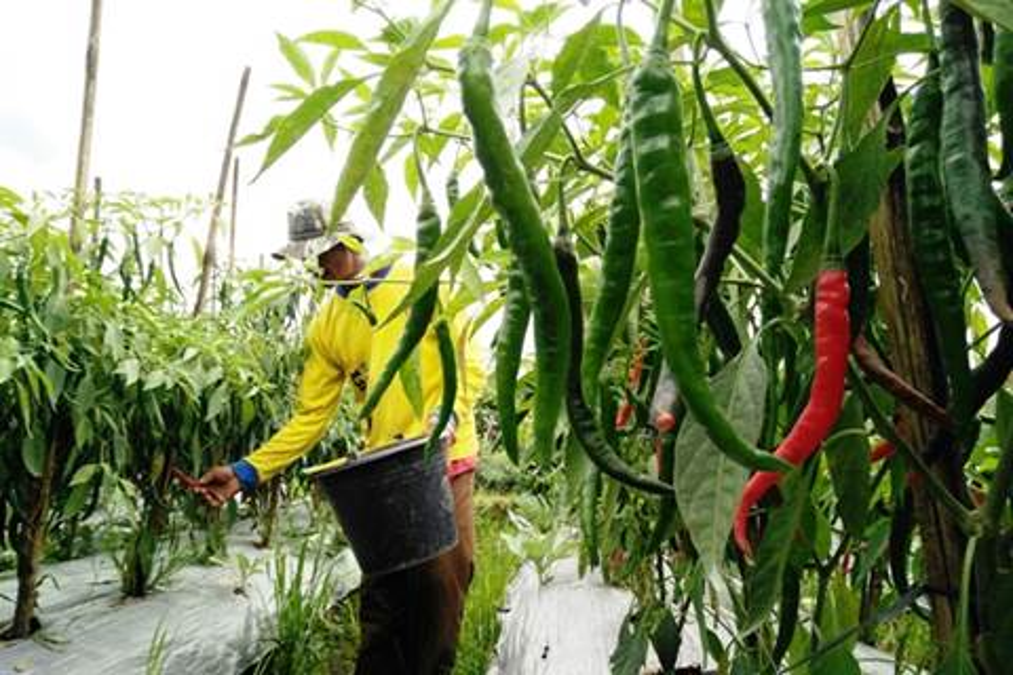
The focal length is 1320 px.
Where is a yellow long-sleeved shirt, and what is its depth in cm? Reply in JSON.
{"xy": [361, 365], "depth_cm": 339.6}
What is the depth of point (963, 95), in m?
1.416
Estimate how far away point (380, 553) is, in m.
2.738
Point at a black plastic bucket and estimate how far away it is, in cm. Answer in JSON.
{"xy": [393, 505], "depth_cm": 268.6}
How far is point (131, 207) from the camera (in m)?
3.231
